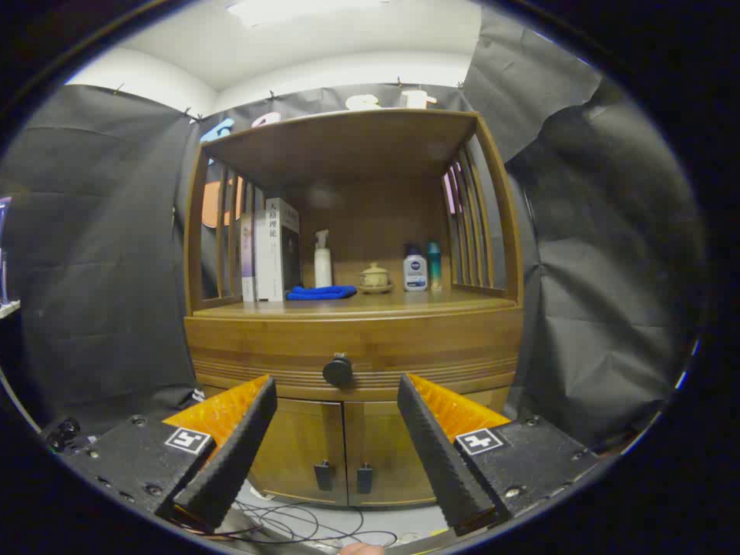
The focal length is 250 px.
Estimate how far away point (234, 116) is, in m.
1.090
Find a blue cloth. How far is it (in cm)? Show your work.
Pixel: (320, 294)
Endpoints: (288, 292), (354, 292)
Apparent span = 354 - 288 = 66 px
Actual span ~ 15.8 cm
Distance = focal length * actual span / apparent span = 250 * 15.8 / 66 = 59.8 cm
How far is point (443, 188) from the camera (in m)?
0.623
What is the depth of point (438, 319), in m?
0.299
